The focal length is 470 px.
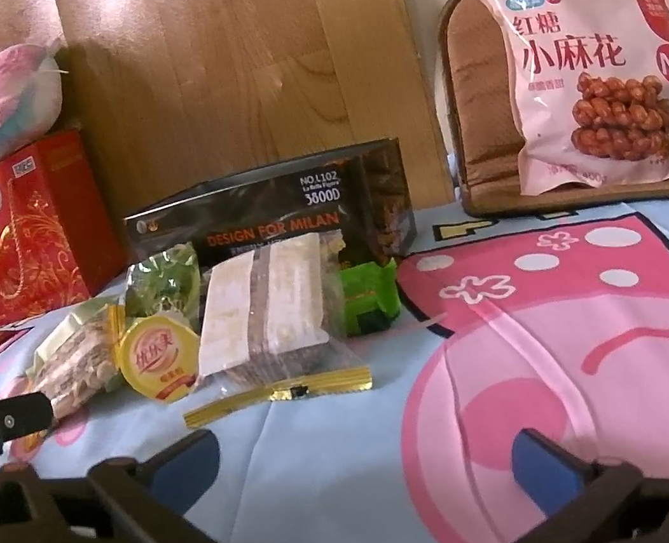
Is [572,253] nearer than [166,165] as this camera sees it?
Yes

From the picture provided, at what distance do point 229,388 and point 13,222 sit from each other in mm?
415

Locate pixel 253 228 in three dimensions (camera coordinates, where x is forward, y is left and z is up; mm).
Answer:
(309, 53, 29)

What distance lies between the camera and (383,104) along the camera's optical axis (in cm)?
48.7

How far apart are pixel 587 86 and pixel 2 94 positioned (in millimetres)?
580

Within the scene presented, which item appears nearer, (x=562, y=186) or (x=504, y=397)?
(x=504, y=397)

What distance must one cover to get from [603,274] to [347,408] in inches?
6.51

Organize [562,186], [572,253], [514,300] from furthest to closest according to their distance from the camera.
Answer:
1. [562,186]
2. [572,253]
3. [514,300]

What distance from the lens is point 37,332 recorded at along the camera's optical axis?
42.2cm

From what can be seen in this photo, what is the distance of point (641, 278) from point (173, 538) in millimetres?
256

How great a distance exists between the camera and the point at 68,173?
0.488m

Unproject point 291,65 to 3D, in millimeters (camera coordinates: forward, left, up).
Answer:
(475, 48, 222)

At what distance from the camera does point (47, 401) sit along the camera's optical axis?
0.179 metres

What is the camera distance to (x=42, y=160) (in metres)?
0.444

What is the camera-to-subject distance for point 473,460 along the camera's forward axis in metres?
0.147

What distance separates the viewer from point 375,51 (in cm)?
45.7

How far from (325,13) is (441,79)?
0.465 ft

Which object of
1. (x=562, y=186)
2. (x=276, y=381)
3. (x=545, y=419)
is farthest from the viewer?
(x=562, y=186)

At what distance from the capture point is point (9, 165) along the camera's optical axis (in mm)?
435

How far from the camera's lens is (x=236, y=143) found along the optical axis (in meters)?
0.524

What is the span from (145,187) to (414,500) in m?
0.525

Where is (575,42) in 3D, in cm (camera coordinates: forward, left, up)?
(33.9, -20.2, 20.6)

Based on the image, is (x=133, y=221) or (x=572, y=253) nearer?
(x=572, y=253)
